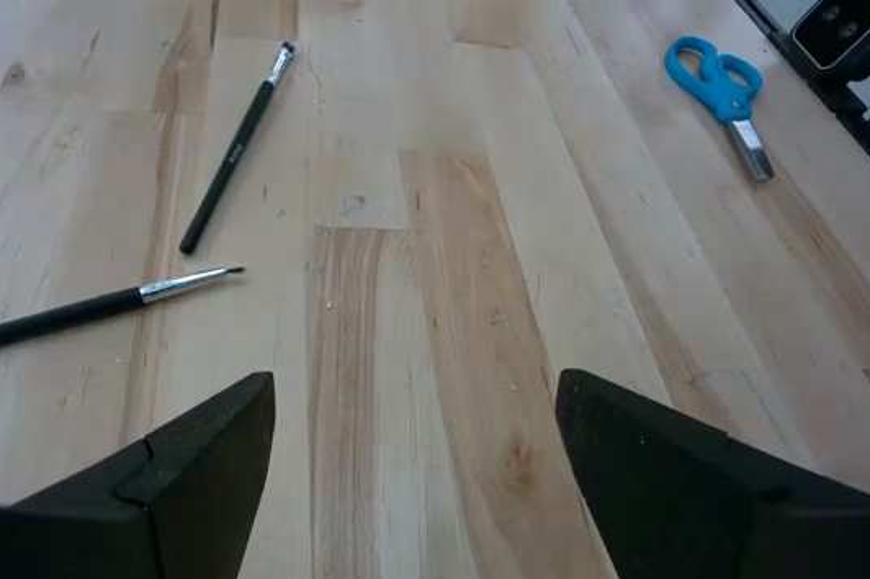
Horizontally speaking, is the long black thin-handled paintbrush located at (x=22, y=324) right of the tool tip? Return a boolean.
false
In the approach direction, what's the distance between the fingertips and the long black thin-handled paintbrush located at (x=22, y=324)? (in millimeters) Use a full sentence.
Moving straight along its axis, the tool tip reaches the level of the long black thin-handled paintbrush located at (x=22, y=324) after 55 millimeters.
